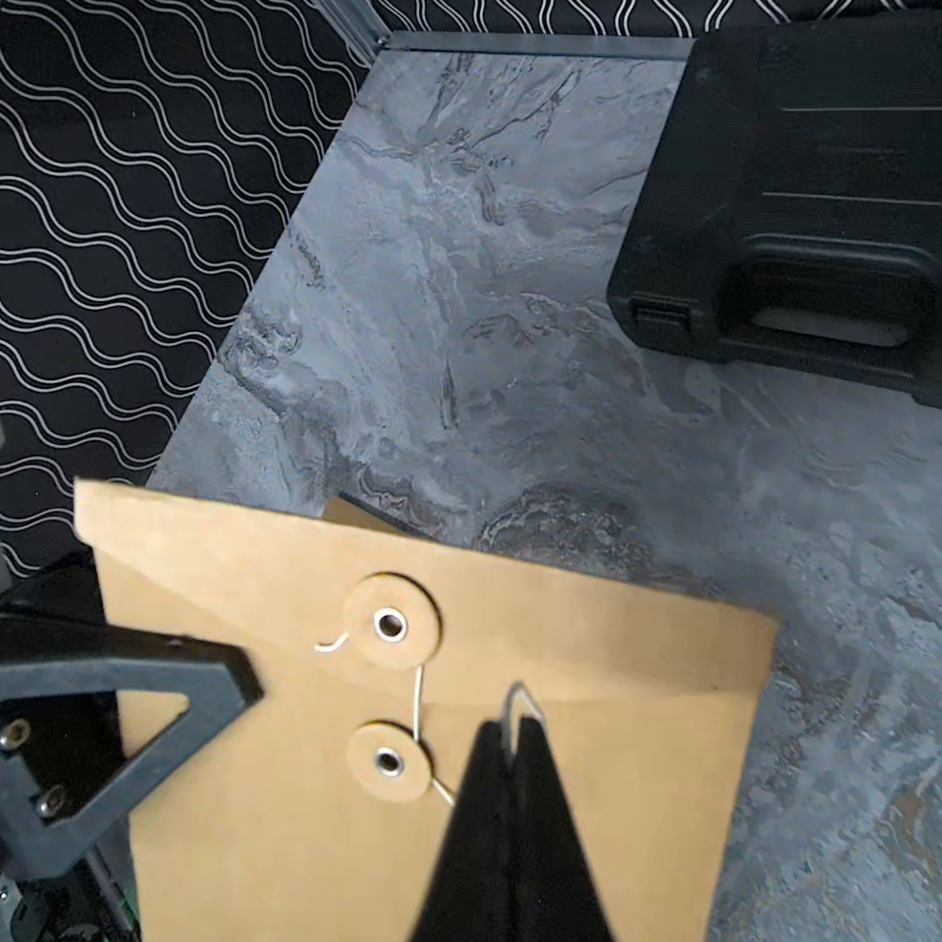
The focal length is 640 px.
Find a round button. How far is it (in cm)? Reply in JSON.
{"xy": [387, 761], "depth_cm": 16.7}
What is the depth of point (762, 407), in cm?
37.7
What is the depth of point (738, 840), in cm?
31.2
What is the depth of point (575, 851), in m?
0.069
